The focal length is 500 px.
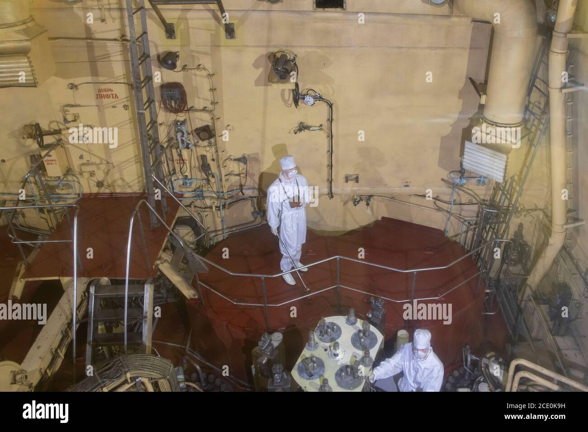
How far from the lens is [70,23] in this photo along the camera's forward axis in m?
6.86

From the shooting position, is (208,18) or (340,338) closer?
(340,338)

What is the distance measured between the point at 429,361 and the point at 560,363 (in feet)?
7.80

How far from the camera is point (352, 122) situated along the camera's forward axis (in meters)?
7.67

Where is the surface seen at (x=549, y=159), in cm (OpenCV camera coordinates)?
(363, -80, 717)

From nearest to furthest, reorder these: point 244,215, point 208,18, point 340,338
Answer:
point 340,338 → point 208,18 → point 244,215

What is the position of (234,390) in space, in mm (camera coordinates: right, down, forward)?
(-828, 2415, 6969)

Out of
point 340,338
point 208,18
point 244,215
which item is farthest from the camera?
point 244,215

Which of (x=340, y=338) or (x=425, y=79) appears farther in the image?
(x=425, y=79)

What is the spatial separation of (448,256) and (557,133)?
2373mm

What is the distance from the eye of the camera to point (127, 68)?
7184 mm

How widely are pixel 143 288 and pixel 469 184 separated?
17.2ft

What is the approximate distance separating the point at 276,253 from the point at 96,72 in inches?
147

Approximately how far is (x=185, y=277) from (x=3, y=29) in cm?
390

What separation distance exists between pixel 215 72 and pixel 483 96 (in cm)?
378

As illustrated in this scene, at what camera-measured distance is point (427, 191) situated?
27.2 feet

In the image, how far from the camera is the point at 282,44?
23.2 ft

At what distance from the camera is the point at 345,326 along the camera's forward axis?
5.96 metres

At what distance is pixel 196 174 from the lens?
813 cm

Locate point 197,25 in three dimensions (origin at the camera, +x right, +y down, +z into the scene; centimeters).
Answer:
(-133, -262, 693)

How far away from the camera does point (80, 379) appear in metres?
6.69

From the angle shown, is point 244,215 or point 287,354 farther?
point 244,215

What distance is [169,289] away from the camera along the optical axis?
7859 millimetres
